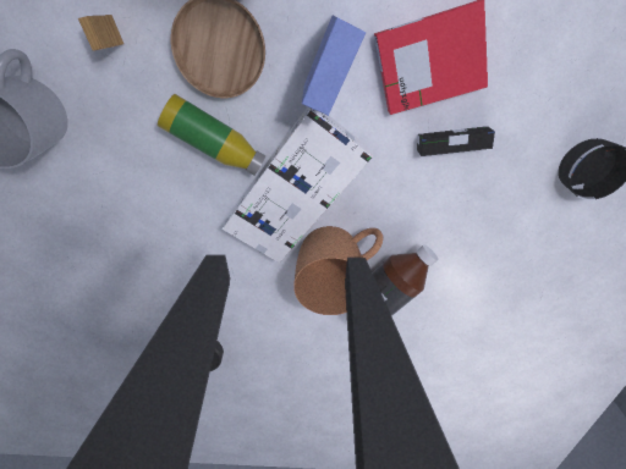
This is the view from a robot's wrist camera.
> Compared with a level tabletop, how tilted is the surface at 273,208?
0 deg
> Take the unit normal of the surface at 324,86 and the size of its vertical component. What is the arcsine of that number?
90 deg
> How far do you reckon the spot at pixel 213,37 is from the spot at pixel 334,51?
16 cm
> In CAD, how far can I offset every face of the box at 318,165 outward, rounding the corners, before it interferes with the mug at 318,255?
1 cm
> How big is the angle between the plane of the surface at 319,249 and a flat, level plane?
88 deg
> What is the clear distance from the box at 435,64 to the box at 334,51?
2 cm
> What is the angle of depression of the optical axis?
58 deg
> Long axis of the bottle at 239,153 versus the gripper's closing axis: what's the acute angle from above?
32 deg
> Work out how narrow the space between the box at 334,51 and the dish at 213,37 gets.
5 cm
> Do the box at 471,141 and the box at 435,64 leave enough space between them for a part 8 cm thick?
No
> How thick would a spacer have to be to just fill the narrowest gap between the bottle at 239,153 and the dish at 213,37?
2 cm
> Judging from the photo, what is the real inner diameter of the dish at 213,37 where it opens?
10 cm
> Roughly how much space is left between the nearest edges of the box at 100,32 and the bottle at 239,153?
7 cm
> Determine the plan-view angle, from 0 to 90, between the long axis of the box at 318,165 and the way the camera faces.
37 deg
